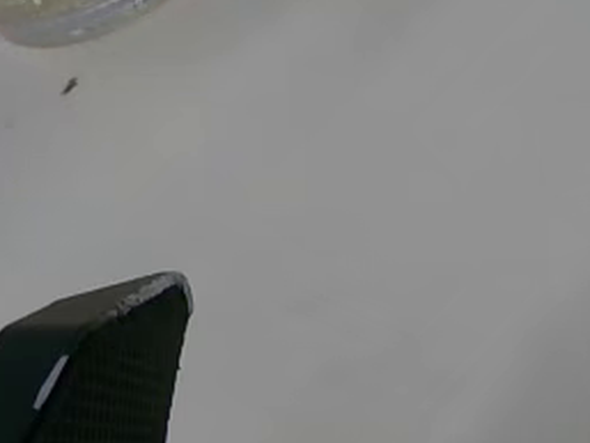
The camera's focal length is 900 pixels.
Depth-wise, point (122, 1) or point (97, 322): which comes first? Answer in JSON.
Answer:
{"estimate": "point (97, 322)"}
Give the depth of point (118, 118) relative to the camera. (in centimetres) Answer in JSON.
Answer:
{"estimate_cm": 26.1}
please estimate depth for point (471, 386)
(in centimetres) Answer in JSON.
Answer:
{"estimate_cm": 16.8}
